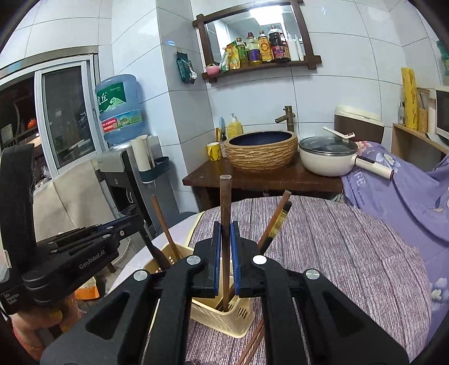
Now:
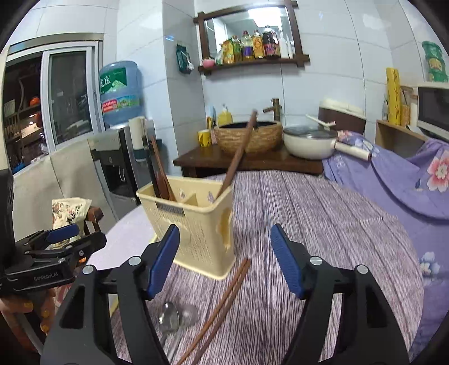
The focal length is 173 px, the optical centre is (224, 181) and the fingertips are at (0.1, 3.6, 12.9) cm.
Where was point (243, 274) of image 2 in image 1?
[262, 332]
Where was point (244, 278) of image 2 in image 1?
[263, 336]
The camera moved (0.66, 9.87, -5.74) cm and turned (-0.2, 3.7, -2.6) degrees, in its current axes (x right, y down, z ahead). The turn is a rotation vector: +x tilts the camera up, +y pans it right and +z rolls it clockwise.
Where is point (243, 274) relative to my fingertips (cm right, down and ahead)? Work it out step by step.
Same point in image 1: (262, 332)
Lens distortion: too large to triangulate
Depth ≈ 26.7 cm
Right of the camera ≈ 3.4 cm
Down from the camera ≈ 16.1 cm
Offset = (right, down, depth) − fingertips = (3.4, 16.1, 26.7) − (0.1, 3.6, 12.9) = (3.3, 12.5, 13.8) cm
If I closed now, would that point be between the fingertips? no
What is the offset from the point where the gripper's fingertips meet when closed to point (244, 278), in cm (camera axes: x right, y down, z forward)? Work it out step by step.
Same point in image 1: (263, 336)
Lens distortion: too large to triangulate
Depth ≈ 26.1 cm
Right of the camera ≈ 3.5 cm
Down from the camera ≈ 16.6 cm
Offset = (right, down, depth) − fingertips = (3.5, 16.6, 26.1) − (0.1, 3.6, 12.9) = (3.4, 13.0, 13.2) cm
If I closed now, would that point be between the fingertips? no
